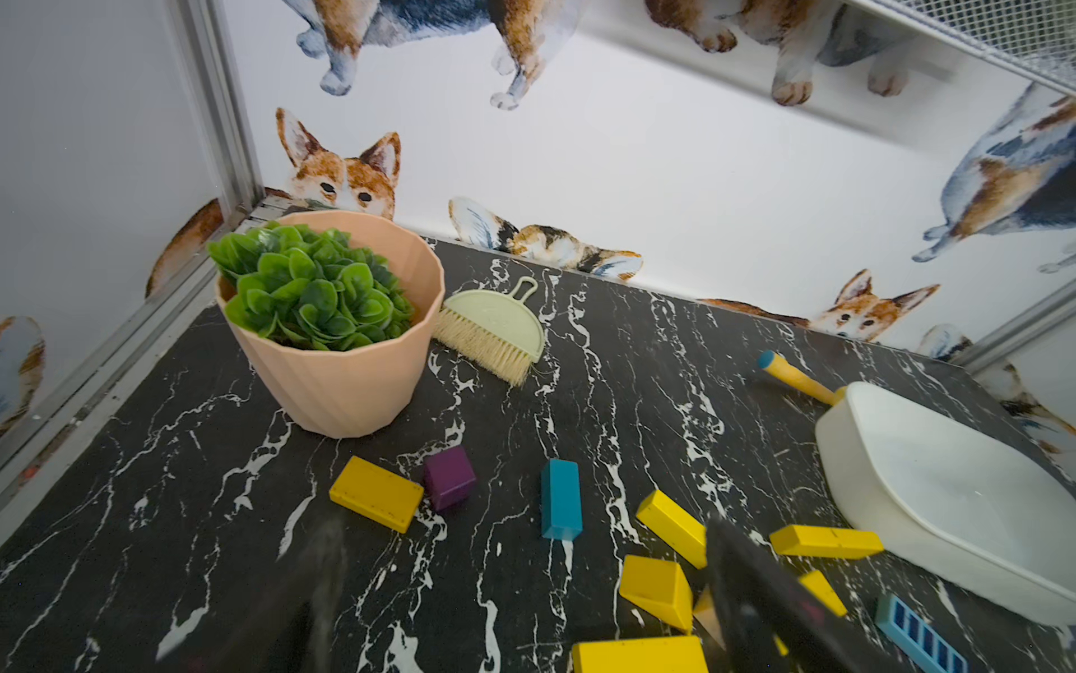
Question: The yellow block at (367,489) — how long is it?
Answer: About 2.4 inches.

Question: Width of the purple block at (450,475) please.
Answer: About 1.3 inches.

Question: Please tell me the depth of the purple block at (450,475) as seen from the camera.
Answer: About 10.9 inches.

